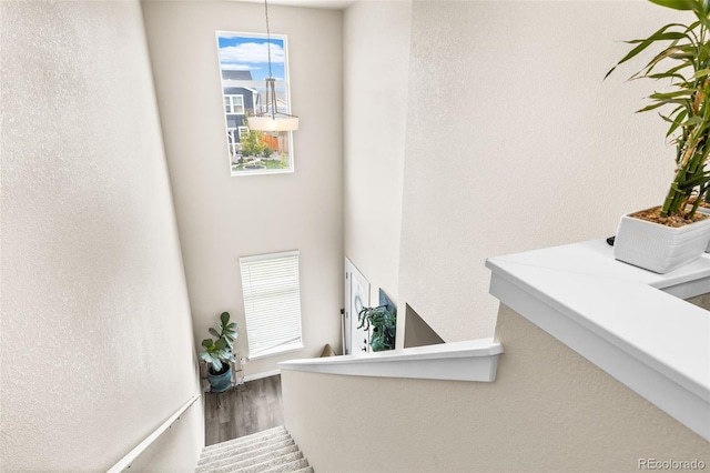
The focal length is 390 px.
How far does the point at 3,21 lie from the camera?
1.21m

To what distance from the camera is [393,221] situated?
441cm

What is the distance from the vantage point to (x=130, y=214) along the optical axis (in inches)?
104

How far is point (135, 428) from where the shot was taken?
219 cm

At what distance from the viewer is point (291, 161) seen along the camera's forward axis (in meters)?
5.71

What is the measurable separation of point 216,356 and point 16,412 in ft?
16.5

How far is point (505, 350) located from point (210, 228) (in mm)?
5361

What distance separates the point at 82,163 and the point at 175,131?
349 centimetres

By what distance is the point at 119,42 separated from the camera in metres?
2.88

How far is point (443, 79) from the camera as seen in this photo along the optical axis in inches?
99.4

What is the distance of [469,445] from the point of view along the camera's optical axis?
990 millimetres

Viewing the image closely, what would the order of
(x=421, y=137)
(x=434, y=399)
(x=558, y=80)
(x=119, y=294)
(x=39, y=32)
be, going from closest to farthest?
(x=434, y=399) → (x=39, y=32) → (x=558, y=80) → (x=119, y=294) → (x=421, y=137)

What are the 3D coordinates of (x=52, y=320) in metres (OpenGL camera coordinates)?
(-1.07, -0.30, -1.37)

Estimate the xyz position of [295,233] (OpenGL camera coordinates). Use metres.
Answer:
(-0.93, 0.04, -6.06)

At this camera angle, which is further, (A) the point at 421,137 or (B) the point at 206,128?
(B) the point at 206,128

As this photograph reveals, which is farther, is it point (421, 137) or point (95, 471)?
point (421, 137)

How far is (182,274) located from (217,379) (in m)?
1.97

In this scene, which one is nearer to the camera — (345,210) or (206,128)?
(206,128)

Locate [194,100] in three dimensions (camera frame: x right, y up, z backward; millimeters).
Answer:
(-2058, 1745, -4965)

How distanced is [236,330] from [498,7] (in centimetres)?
572

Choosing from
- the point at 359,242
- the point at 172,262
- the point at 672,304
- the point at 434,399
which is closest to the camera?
the point at 672,304

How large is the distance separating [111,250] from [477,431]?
82.1 inches

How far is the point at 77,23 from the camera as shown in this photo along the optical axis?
1.93 metres
